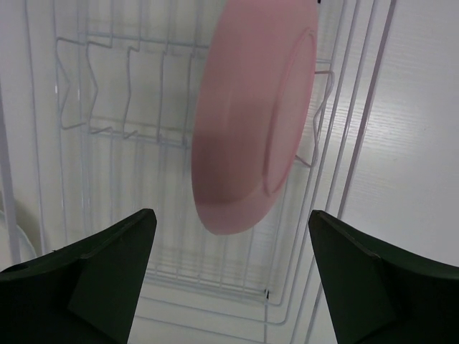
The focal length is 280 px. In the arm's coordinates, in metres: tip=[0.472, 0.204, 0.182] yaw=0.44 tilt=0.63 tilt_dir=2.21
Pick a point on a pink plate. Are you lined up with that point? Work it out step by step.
Pink plate: pixel (257, 82)
Where the gripper would land, going straight down: (233, 207)
Error right in the image ≈ 0.013 m
Error up in the image ≈ 0.067 m
Image right, in the arm's axes = (cos(yaw), sin(yaw)) = (cos(0.44), sin(0.44)) = (0.905, 0.426)
Image up, in the arm's axes = (-sin(yaw), cos(yaw)) = (-0.426, 0.905)
Move = error right × image right + error up × image up = 0.013 × (0.905, 0.426) + 0.067 × (-0.426, 0.905) = (-0.017, 0.066) m
New position = tip + move = (0.472, 0.204) + (-0.017, 0.066) = (0.455, 0.270) m
Length of the move = √((-0.017)² + 0.066²) = 0.068 m
Lined up (within 0.02 m)? 0.068 ≥ 0.02, so no
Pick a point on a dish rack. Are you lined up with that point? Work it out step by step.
Dish rack: pixel (115, 66)
Where the gripper would land, going straight down: (233, 207)
Error right in the image ≈ -0.163 m
Error up in the image ≈ 0.103 m
Image right, in the arm's axes = (cos(yaw), sin(yaw)) = (cos(0.44), sin(0.44)) = (0.905, 0.426)
Image up, in the arm's axes = (-sin(yaw), cos(yaw)) = (-0.426, 0.905)
Move = error right × image right + error up × image up = -0.163 × (0.905, 0.426) + 0.103 × (-0.426, 0.905) = (-0.191, 0.024) m
New position = tip + move = (0.472, 0.204) + (-0.191, 0.024) = (0.281, 0.228) m
Length of the move = √((-0.191)² + 0.024²) = 0.193 m
Lined up (within 0.02 m)? 0.193 ≥ 0.02, so no
